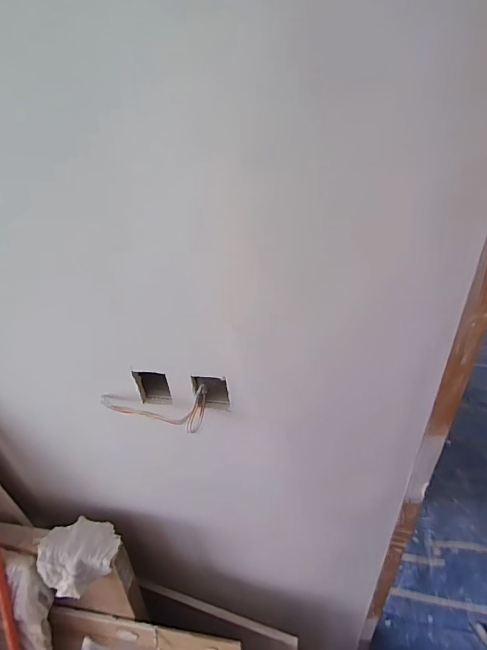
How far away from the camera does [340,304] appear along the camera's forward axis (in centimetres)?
56.0

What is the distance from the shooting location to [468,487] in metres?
1.856

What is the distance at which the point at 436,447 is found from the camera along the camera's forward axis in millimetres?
639

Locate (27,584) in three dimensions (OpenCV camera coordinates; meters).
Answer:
(-0.472, 0.565, 0.860)

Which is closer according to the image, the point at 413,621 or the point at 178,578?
the point at 178,578

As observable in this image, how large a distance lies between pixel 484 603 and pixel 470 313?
1477 mm

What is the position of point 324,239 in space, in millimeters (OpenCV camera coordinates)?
(109, -115, 533)

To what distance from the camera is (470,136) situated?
0.396 metres

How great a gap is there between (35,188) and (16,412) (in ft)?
1.559

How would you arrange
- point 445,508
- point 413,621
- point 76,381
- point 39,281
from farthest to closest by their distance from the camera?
point 445,508
point 413,621
point 76,381
point 39,281

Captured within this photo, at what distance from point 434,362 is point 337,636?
1094mm

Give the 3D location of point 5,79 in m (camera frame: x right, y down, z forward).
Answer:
(-0.407, -0.421, 0.676)

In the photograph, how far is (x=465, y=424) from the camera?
7.139 feet

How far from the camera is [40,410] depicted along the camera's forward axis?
34.45 inches

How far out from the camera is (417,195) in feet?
1.503

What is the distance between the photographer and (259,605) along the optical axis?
1114 mm

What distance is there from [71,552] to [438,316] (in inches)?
34.34

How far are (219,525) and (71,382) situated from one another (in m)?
0.497

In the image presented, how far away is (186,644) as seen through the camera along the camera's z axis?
3.124 feet

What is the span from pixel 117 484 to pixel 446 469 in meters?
1.710

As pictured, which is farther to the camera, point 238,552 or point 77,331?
point 238,552

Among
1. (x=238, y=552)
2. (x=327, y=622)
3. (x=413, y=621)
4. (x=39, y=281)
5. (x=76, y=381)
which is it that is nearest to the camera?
(x=39, y=281)

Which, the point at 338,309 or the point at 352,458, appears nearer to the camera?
the point at 338,309
